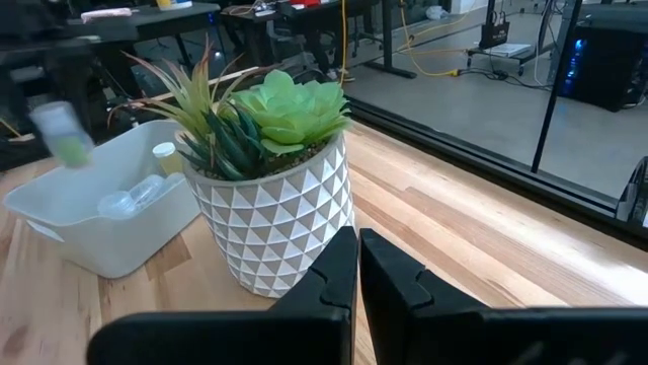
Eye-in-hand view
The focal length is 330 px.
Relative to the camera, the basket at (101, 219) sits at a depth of 0.295 meters.
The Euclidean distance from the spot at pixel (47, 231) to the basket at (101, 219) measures 0.060 meters.
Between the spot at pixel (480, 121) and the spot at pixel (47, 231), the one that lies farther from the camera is the spot at pixel (480, 121).
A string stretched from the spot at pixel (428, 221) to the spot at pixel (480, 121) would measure 2.411 meters.
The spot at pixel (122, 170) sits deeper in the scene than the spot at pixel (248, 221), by 0.202 meters.
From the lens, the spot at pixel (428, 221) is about 0.352 meters away.
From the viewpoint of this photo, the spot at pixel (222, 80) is 0.848 meters away.
